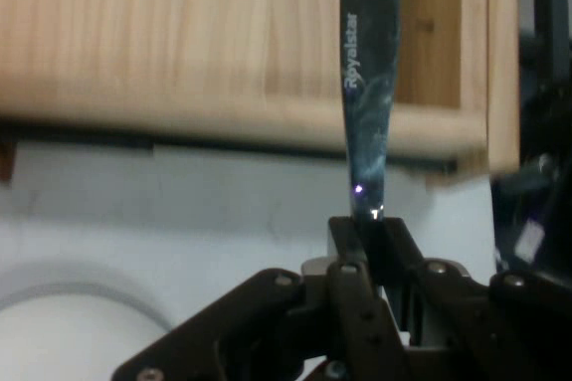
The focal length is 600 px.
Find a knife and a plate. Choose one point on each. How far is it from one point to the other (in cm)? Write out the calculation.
Knife: pixel (366, 82), depth ≈ 16.8 cm
Plate: pixel (29, 331), depth ≈ 38.3 cm
Gap in the image plane ≈ 22.4 cm
Depth gap = 38.3 - 16.8 = 21.5 cm
Total distance = √(gap in the image plane² + depth gap²) = √(22.4² + 21.5²) = 31.0 cm
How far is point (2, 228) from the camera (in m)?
0.402
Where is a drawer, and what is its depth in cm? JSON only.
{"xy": [146, 14], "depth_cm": 42.5}
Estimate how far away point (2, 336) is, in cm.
37.7
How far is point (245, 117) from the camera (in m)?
0.326
